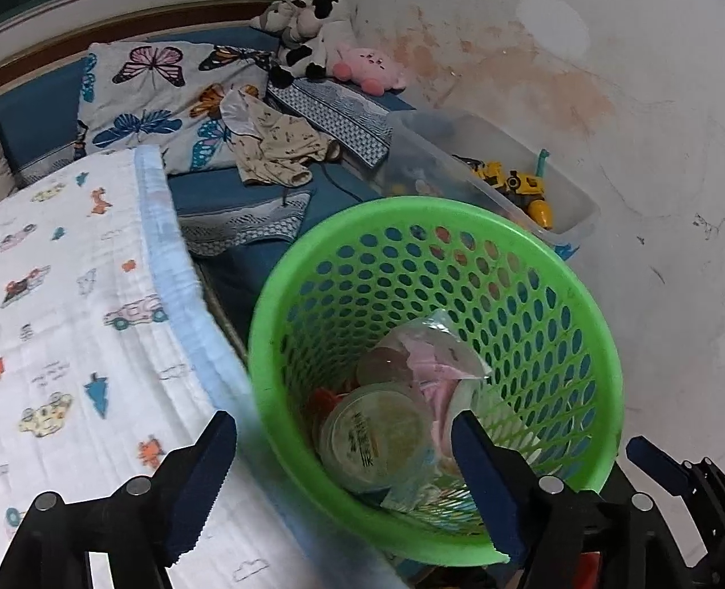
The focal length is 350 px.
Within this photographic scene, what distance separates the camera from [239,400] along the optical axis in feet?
0.624

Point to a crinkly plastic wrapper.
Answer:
(442, 344)

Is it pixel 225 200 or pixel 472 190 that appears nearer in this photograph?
pixel 472 190

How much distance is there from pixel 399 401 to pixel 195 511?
0.149 metres

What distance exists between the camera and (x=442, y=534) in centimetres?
15.0

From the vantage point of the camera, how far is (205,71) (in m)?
0.801

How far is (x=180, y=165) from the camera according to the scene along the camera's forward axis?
31.12 inches

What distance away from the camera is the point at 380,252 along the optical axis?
0.300 meters

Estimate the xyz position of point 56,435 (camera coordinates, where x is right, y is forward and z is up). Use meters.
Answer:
(-0.189, 0.142, -0.083)

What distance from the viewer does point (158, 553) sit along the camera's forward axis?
0.047 m

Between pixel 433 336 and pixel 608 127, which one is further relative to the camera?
pixel 608 127

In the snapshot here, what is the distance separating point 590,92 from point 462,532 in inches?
32.44

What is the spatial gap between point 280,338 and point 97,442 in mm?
133

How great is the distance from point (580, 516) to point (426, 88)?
41.77 inches

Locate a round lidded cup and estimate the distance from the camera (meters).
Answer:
(376, 433), 0.193 meters

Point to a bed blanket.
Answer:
(28, 336)

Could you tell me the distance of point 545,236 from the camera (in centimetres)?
50.4

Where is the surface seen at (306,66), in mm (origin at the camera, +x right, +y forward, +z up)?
(-161, 914, 709)

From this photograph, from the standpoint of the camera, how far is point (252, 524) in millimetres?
148

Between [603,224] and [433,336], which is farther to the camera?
[603,224]
